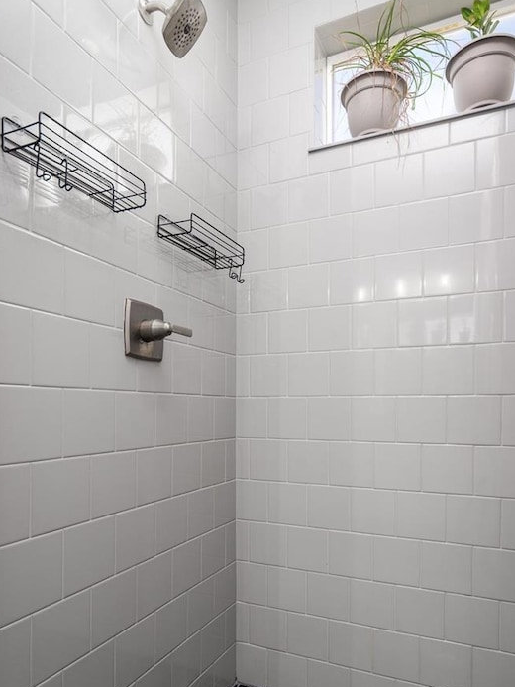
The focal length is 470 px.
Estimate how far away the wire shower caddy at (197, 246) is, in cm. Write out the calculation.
Endpoints: (158, 216), (244, 264)
Actual span ~ 29.1 cm
Span in pixels = sqrt((244 - 158)**2 + (264 - 216)**2) = 98 px
Distance = focal length * actual span / span in pixels = 470 * 29.1 / 98 = 139.6 cm
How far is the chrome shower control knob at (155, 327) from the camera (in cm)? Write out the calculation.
Endpoints: (123, 331), (192, 331)
Actual span ~ 16.3 cm
Span in pixels = 192 - 123 = 69 px
Distance = focal length * actual span / span in pixels = 470 * 16.3 / 69 = 111.0 cm
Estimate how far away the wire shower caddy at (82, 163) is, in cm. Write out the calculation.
Endpoints: (1, 118), (136, 210)
Actual span ~ 32.0 cm
Span in pixels = sqrt((136 - 1)**2 + (210 - 118)**2) = 163 px
Distance = focal length * actual span / span in pixels = 470 * 32.0 / 163 = 92.3 cm
